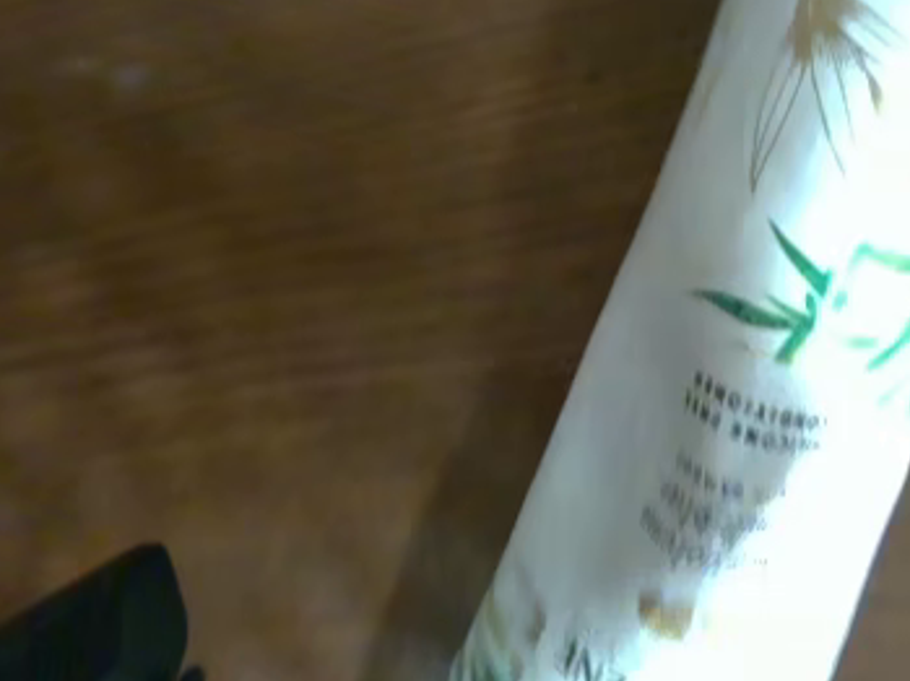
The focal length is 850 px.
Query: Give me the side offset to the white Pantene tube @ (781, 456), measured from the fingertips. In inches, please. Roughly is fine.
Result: right 1
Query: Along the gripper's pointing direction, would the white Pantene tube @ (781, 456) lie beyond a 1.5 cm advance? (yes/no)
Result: yes
